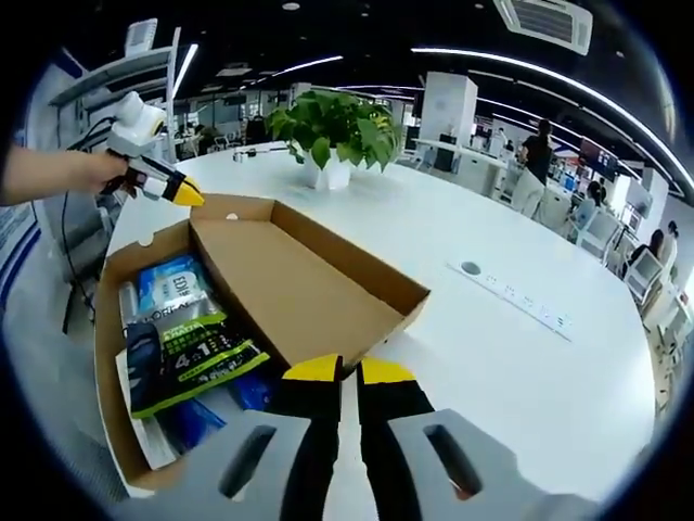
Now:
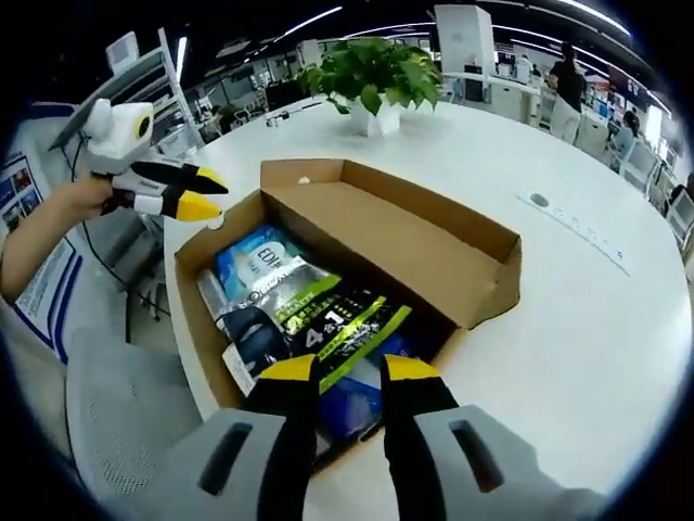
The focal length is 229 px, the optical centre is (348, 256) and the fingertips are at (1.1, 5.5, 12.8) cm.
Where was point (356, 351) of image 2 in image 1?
[208, 382]
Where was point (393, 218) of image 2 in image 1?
[302, 263]
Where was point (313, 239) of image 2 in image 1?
[216, 277]
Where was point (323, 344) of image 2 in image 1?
[187, 369]
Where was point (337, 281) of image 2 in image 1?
[222, 319]
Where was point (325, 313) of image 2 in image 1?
[199, 343]
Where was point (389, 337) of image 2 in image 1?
[241, 376]
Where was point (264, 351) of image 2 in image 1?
[144, 361]
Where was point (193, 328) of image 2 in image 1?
[100, 325]
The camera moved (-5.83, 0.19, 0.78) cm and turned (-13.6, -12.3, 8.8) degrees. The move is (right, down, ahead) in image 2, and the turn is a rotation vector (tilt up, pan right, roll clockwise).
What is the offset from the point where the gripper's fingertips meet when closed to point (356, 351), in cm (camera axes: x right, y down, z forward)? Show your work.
Same point in image 1: (208, 382)
Lens distortion: too large to triangulate
Depth ≈ 14.0 cm
Right of the camera ≈ 0.6 cm
Down from the camera ≈ 6.2 cm
From the fingertips = (right, down, depth) − fingertips = (0.6, 6.2, 14.0) − (1.1, 5.5, 12.8) = (-0.5, 0.7, 1.2) cm
Would the fingertips close on that exact spot? maybe
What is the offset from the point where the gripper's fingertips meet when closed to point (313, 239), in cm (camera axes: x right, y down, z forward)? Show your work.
Same point in image 1: (216, 277)
Lens distortion: too large to triangulate
Depth ≈ 23.4 cm
Right of the camera = (x − centre x) × depth ÷ focal length = (313 − 348) × 23.4 ÷ 229 = -3.6 cm
Down from the camera = (y − centre y) × depth ÷ focal length = (239 − 256) × 23.4 ÷ 229 = -1.7 cm
From the fingertips = (right, down, depth) − fingertips = (-3.6, -1.7, 23.4) − (1.1, 5.5, 12.8) = (-4.7, -7.2, 10.6) cm
Would the fingertips close on that exact spot? no
